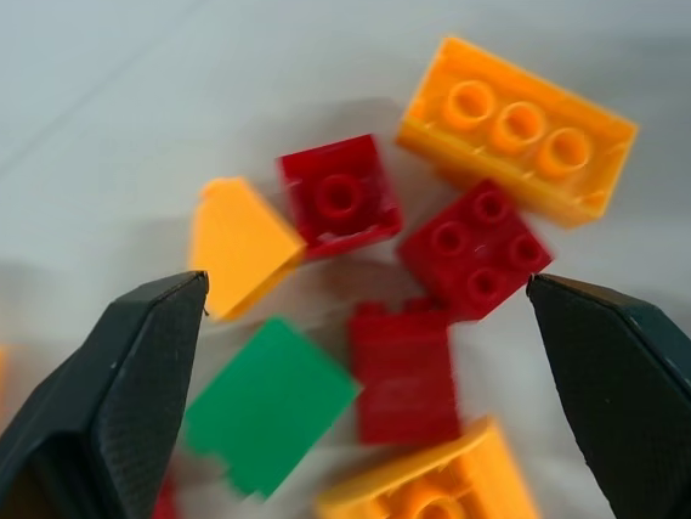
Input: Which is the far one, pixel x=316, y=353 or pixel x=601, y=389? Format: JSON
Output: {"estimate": "pixel x=316, y=353"}
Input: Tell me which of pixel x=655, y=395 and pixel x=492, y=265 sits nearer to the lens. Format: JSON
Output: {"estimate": "pixel x=655, y=395"}
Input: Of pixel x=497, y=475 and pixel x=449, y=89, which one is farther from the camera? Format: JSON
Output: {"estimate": "pixel x=449, y=89"}
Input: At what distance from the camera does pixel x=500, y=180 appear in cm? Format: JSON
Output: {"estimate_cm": 14.6}
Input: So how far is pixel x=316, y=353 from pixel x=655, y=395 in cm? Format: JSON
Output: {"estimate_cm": 8.0}
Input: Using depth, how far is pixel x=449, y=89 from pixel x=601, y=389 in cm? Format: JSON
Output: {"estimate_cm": 10.4}
